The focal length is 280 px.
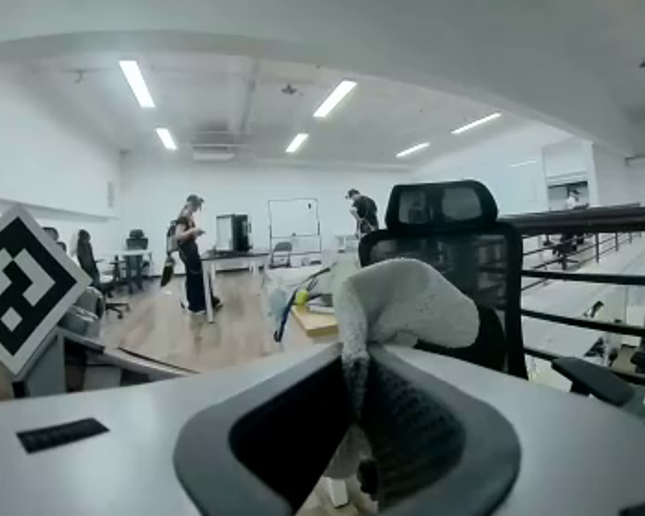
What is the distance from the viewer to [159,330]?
3.016m

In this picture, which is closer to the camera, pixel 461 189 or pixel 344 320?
pixel 344 320

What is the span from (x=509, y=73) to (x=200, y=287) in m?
4.310

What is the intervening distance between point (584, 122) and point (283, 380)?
492.1cm

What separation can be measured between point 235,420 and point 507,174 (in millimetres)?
5833

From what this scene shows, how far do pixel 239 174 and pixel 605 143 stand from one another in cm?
666.6

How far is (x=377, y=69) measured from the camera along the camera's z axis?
5.524 feet

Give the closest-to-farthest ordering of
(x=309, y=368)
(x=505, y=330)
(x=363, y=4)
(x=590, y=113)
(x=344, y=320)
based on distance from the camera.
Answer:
(x=309, y=368) → (x=344, y=320) → (x=505, y=330) → (x=363, y=4) → (x=590, y=113)

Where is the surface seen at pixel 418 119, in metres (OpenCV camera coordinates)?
(1.753, -2.544, 4.490)

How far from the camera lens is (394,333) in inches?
4.61

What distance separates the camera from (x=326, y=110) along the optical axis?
3.872 meters

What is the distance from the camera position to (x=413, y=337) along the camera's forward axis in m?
0.115

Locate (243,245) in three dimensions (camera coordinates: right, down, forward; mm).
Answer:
(-972, -144, 3391)

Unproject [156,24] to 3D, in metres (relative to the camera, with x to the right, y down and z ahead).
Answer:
(-0.959, -1.198, 1.094)

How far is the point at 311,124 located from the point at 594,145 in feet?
17.338

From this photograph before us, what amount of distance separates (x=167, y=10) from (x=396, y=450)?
1.925 m

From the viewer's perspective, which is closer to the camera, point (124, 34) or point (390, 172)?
point (124, 34)

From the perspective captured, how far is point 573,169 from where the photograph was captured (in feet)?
12.047

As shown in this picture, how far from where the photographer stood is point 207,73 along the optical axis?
3076 millimetres

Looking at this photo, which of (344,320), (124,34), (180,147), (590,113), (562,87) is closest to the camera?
(344,320)

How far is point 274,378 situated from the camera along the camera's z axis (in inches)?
3.42

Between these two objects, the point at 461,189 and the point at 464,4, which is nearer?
the point at 461,189

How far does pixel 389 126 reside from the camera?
459.3cm
